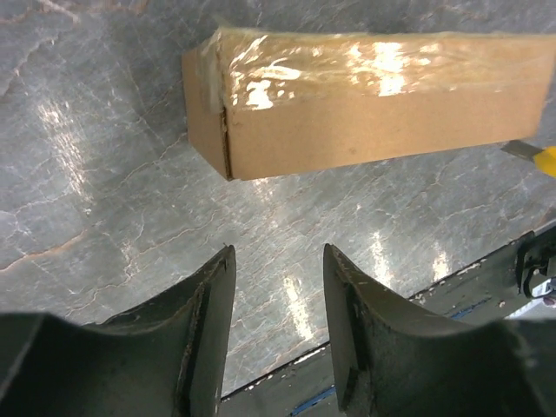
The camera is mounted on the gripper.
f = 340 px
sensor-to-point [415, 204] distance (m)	0.303
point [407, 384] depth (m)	0.057
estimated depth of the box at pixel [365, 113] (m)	0.141
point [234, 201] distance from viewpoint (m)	0.233
